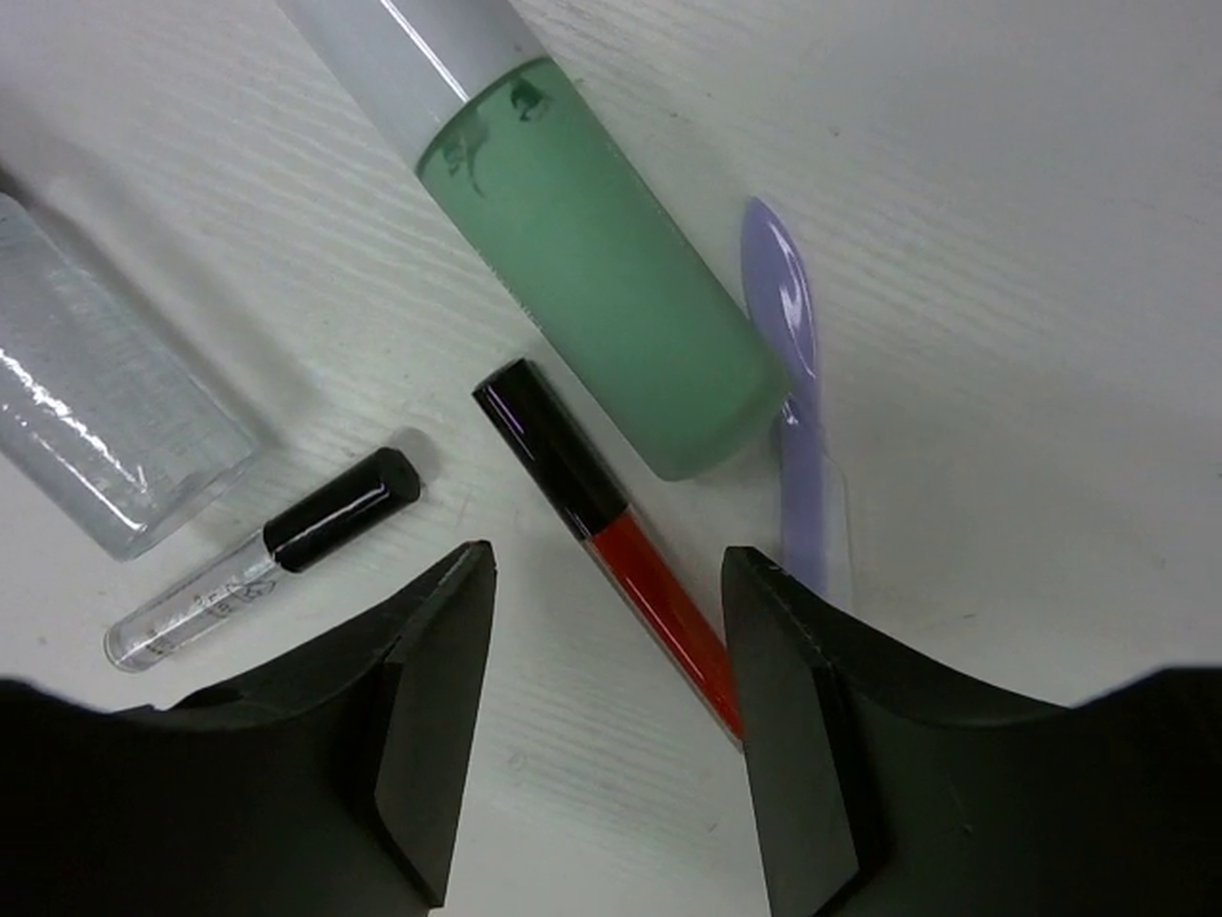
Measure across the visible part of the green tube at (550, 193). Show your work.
Actual size ~ 2.9 cm
Edge pixels: (477, 252), (614, 142)
Apparent size = sqrt((614 - 477)**2 + (252 - 142)**2) = 176 px
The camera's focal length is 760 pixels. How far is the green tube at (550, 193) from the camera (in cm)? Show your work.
Depth = focal length * actual size / apparent size = 760 * 2.9 / 176 = 12.5 cm
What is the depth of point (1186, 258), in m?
0.137
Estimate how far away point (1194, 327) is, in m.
0.141
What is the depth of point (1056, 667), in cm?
16.7
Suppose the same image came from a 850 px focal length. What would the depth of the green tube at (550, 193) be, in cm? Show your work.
Depth = focal length * actual size / apparent size = 850 * 2.9 / 176 = 14.0 cm
